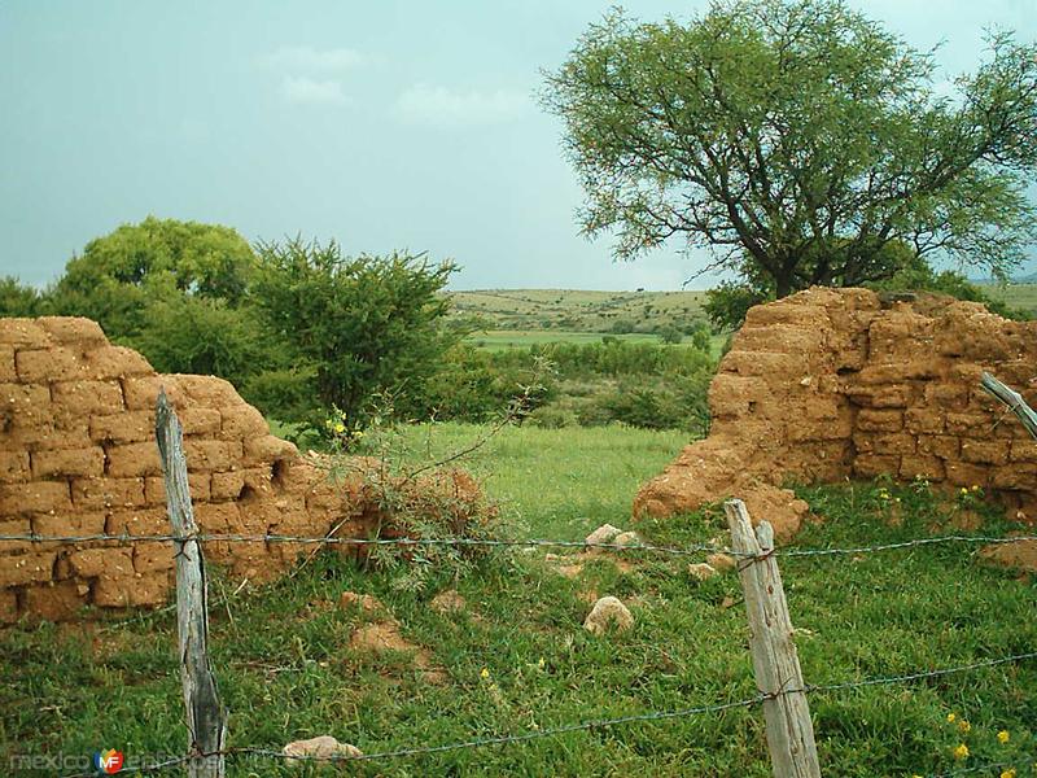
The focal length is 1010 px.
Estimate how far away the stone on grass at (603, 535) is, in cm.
887.5
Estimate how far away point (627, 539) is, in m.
8.500
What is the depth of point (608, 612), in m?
6.418
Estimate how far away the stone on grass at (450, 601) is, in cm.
645.7
